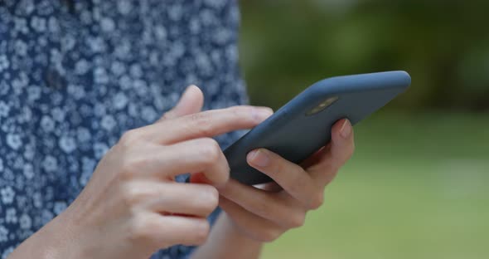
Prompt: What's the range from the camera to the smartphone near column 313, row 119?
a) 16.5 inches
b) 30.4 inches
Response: b

